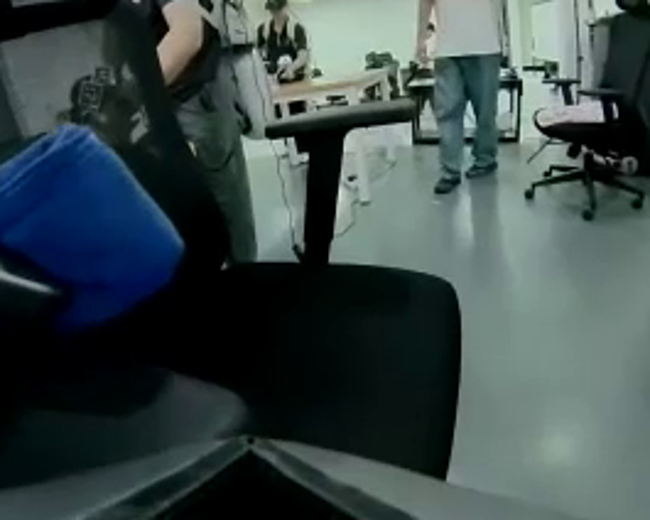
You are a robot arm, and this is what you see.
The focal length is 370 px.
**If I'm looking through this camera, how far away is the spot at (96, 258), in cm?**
roughly 15.1 centimeters

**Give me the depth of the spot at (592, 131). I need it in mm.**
roughly 1705 millimeters

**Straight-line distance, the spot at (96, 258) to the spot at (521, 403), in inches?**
roughly 45.6 inches

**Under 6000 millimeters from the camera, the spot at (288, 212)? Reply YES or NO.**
YES

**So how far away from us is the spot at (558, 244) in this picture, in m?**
roughly 1.654 meters

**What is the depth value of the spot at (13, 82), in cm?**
roughly 35.9 centimeters

